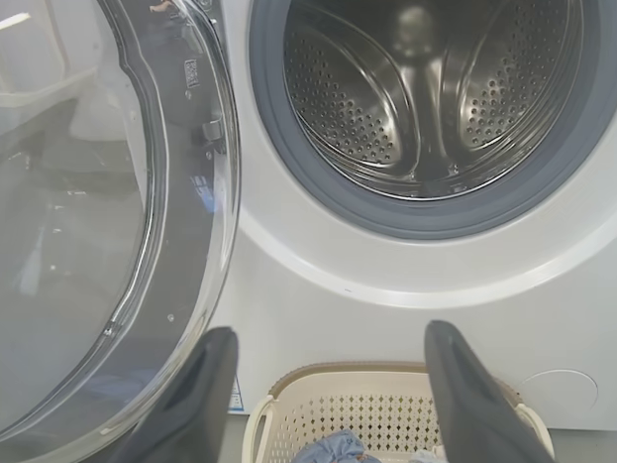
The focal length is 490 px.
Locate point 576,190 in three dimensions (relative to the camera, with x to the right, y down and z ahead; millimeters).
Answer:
(261, -40, 463)

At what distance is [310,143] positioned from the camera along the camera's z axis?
0.471m

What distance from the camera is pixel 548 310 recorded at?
51.5 centimetres

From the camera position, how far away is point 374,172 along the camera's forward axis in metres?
0.500

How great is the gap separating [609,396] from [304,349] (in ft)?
1.235

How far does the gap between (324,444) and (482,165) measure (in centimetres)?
34.8

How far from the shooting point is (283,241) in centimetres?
52.7

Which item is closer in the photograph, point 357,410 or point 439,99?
point 439,99

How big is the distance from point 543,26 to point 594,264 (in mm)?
237

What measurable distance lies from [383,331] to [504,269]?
0.152 m

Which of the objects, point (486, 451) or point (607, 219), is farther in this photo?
point (607, 219)

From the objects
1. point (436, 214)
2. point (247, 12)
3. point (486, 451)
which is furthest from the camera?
point (436, 214)

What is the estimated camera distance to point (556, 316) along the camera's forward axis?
518 millimetres

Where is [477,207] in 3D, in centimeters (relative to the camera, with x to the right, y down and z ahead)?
(17.0, -2.4, 48.7)

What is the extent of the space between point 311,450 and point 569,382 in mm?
318

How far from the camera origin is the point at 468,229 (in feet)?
1.642

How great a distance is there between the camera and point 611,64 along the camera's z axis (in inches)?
15.72

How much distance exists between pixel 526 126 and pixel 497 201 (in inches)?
3.00

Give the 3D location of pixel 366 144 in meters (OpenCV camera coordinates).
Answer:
(0.058, -0.086, 0.490)

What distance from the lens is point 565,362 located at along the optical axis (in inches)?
21.51

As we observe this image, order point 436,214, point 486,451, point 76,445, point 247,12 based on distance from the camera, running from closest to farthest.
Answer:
point 486,451 → point 76,445 → point 247,12 → point 436,214

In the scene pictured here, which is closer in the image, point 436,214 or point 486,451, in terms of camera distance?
point 486,451

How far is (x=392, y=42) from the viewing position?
45.6cm
